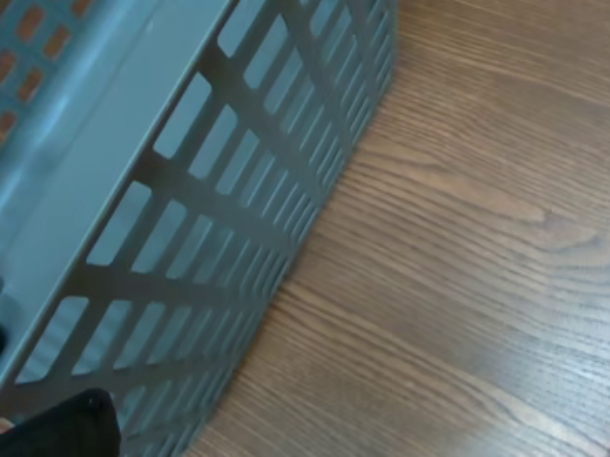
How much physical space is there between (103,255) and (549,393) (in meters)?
0.288

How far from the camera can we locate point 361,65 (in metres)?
0.291

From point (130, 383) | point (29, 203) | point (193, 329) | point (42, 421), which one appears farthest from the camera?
point (29, 203)

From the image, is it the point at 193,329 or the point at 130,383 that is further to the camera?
the point at 193,329

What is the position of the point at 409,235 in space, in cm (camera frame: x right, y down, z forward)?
(7.5, 0.5, 37.6)

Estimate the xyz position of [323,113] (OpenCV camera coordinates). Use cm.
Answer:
(1.0, -5.7, 27.0)

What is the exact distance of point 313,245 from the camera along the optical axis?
39.4cm

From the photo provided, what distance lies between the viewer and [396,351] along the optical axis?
363 millimetres

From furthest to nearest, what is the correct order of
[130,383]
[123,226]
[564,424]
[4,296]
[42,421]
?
[564,424], [130,383], [123,226], [4,296], [42,421]

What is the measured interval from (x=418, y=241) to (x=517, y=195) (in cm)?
7.7

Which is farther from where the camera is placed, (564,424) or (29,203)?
(29,203)

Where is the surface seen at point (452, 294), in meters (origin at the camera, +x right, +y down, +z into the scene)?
(0.101, 0.046, 0.359)

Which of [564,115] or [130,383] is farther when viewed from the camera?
[564,115]

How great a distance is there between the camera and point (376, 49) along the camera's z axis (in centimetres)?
30.2

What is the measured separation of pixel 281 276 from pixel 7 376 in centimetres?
24.7

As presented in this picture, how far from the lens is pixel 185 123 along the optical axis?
176 millimetres

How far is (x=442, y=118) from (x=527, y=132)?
6.2cm

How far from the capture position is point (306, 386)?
37.5cm

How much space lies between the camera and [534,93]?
14.64 inches

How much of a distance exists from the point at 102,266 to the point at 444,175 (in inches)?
10.75

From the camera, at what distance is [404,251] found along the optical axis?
375 mm

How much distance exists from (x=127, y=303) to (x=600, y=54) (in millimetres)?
355

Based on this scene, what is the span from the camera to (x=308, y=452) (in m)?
0.366
